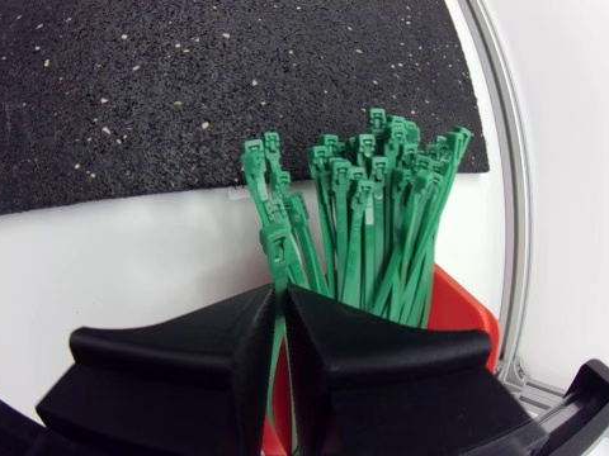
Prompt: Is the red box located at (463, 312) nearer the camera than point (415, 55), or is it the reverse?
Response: the red box located at (463, 312)

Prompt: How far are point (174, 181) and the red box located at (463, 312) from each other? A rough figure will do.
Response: 20 centimeters

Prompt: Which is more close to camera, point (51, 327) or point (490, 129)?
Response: point (51, 327)

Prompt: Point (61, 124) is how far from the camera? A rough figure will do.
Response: 12 centimeters

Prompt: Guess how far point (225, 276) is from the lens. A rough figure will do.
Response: 19 centimeters

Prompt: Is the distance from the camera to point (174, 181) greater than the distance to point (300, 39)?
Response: nope

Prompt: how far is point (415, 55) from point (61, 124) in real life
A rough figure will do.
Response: 32 centimeters

